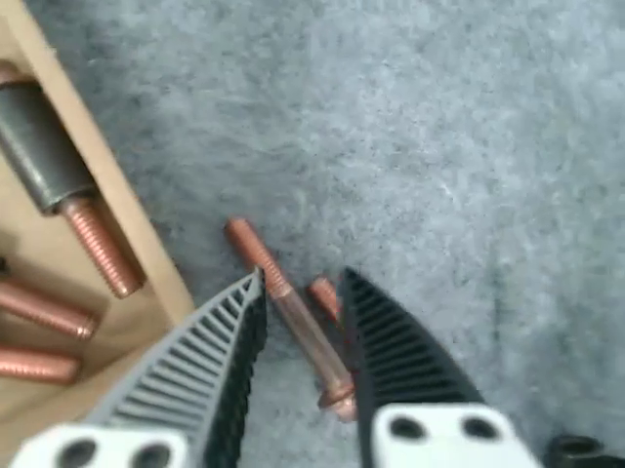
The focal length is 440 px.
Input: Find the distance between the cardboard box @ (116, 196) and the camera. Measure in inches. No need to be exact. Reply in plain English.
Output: The camera is separated from the cardboard box @ (116, 196) by 4 in.
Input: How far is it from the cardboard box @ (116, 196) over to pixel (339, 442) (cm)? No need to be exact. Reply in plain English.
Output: The distance separating the cardboard box @ (116, 196) and pixel (339, 442) is roughly 10 cm.
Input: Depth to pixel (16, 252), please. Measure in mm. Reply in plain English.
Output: From the lens, pixel (16, 252) is about 124 mm away.
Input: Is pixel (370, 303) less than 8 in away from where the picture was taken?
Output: Yes
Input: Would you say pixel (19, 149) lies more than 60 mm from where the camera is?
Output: Yes
